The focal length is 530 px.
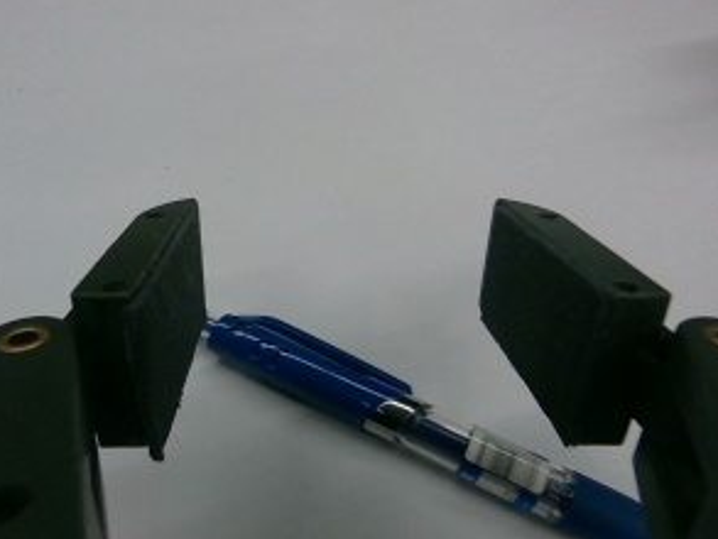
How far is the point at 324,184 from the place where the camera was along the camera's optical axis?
0.177 metres

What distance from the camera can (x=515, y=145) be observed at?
19.5cm

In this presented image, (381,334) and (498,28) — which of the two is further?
(498,28)

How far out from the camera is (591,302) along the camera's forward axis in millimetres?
79

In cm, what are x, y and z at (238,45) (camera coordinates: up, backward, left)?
(9.7, -22.6, 5.2)

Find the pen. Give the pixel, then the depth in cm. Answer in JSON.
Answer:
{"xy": [427, 432], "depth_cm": 12.2}

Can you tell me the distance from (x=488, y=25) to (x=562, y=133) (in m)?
0.076

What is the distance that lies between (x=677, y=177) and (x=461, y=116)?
0.075 m

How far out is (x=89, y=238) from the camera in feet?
0.515

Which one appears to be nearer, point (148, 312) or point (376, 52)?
point (148, 312)

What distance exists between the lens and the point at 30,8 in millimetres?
237

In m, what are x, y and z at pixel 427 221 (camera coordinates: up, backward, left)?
(0.015, -0.170, -0.021)

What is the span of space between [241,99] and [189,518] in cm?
15.1

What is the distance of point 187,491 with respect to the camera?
116 mm

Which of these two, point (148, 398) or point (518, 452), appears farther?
point (518, 452)

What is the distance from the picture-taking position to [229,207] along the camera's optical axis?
169 mm

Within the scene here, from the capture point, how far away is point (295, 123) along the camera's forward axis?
0.195 m

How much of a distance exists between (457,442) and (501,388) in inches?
0.94
